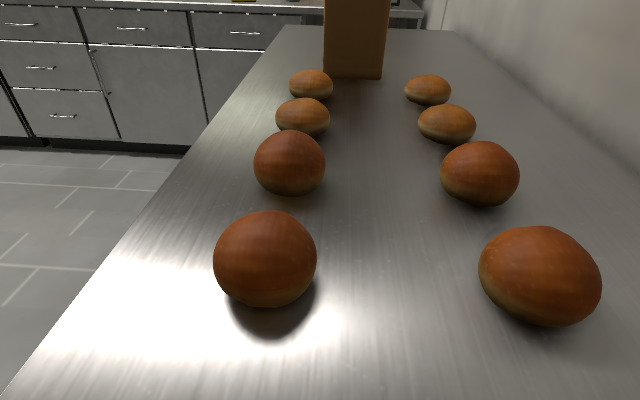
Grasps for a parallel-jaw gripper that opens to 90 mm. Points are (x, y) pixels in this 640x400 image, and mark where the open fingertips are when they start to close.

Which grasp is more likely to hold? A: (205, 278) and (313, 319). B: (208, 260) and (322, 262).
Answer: B

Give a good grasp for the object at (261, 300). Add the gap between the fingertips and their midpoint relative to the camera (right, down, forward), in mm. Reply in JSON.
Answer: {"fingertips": [[209, 276], [317, 242]], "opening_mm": 90, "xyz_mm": [-42, 47, 272]}

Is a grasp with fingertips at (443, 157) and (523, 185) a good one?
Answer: Yes

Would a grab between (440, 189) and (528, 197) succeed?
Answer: No

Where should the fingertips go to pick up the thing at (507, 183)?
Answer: [[438, 167], [522, 177]]

